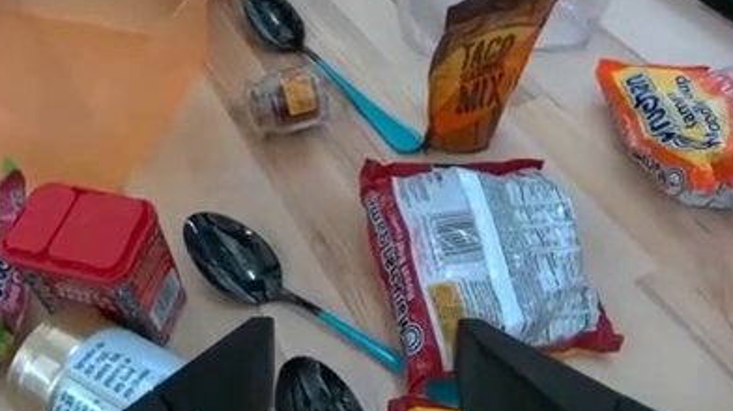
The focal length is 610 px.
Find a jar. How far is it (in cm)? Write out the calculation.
Location: (94, 374)
Edge pixels: (29, 407), (130, 331)
Size in pixels = √((130 − 29)² + (407 − 331)²) = 126 px
Physical size ≈ 5.4 cm
Depth = focal length × physical size / size in pixels = 610 × 5.4 / 126 = 26.1 cm
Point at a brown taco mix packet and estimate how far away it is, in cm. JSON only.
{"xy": [481, 64], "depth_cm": 35.5}
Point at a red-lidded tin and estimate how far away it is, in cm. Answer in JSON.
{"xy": [94, 251], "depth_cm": 27.3}
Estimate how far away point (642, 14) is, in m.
0.501
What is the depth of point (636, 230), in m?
0.371
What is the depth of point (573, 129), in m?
0.424
